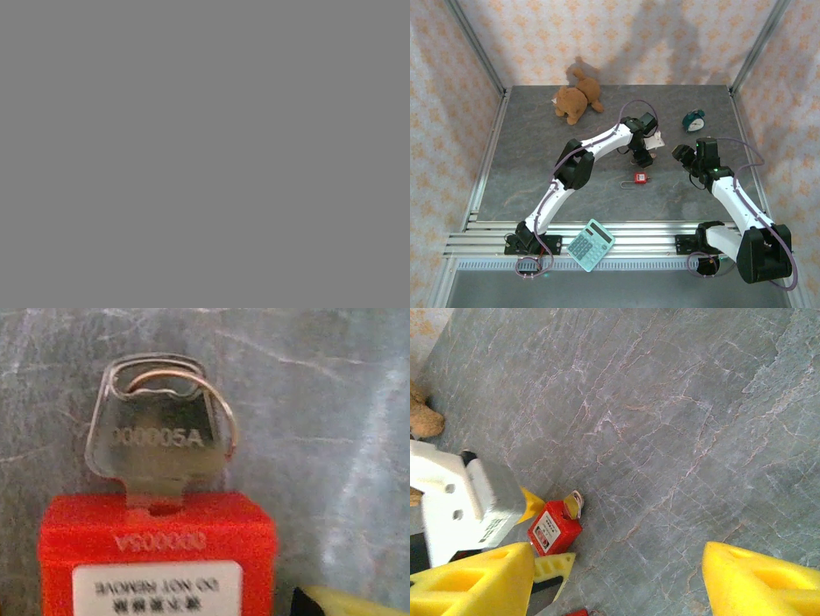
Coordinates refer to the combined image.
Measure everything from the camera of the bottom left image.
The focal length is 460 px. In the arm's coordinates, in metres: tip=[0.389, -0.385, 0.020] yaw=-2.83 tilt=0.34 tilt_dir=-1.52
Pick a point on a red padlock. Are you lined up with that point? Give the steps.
Red padlock: pixel (158, 545)
Going straight down, the gripper lands at: (143, 611)
Gap right in the image ≈ 0.001 m
Gap up in the image ≈ 0.021 m
Image right, in the arm's axes = (cos(yaw), sin(yaw)) = (cos(-2.83), sin(-2.83)) = (-0.952, -0.307)
Image up, in the arm's axes = (-sin(yaw), cos(yaw)) = (0.307, -0.952)
Move = gap right × image right + gap up × image up = 0.001 × (-0.952, -0.307) + 0.021 × (0.307, -0.952) = (0.005, -0.020) m
New position = tip + move = (0.389, -0.385) + (0.005, -0.020) = (0.394, -0.405) m
Distance to move = √(0.005² + (-0.020)²) = 0.021 m
Lined up (within 0.02 m)? 0.021 ≥ 0.02, so no
